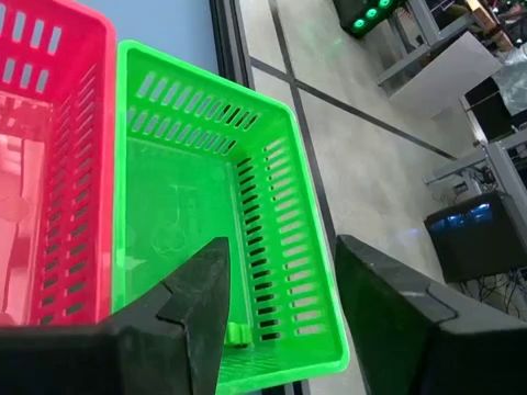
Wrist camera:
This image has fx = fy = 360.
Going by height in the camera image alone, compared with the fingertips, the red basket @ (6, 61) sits higher.
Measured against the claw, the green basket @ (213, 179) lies left.
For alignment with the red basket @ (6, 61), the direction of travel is left.
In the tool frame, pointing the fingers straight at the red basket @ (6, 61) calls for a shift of 12.0 cm left and 5.7 cm up.
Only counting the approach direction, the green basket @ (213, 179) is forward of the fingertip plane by 12.9 cm.
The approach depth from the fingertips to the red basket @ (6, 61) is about 7.9 cm.
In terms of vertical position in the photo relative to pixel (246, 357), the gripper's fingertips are further up.
